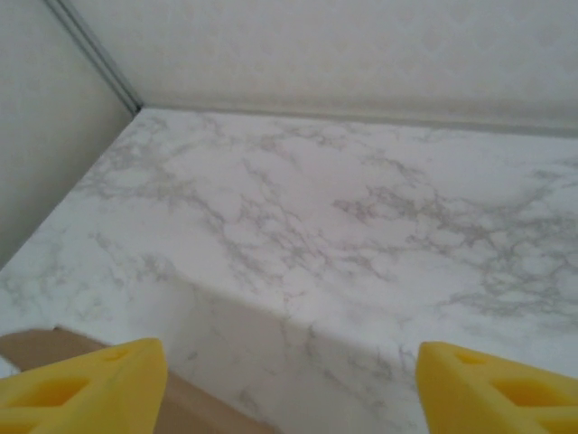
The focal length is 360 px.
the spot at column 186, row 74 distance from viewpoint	72 centimeters
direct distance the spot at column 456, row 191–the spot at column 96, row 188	65 centimeters
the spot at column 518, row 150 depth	47 centimeters
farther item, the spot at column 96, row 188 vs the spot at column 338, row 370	the spot at column 96, row 188
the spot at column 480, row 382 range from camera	7 centimeters
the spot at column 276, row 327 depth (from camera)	43 centimeters
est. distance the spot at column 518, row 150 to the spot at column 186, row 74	61 centimeters
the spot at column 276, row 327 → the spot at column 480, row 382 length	38 centimeters
